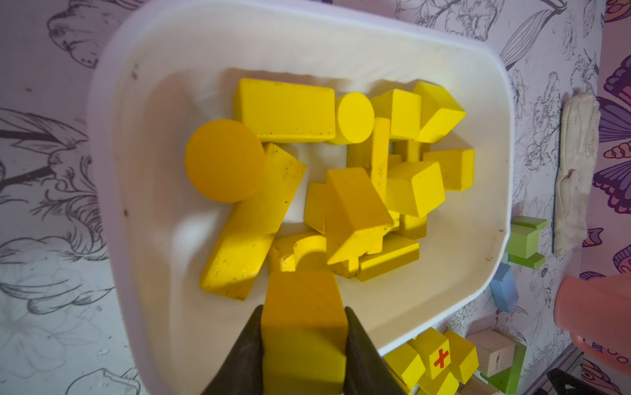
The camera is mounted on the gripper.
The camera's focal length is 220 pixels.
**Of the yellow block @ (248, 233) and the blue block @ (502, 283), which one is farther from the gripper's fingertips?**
The blue block.

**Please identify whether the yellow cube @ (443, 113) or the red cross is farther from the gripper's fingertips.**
The red cross.

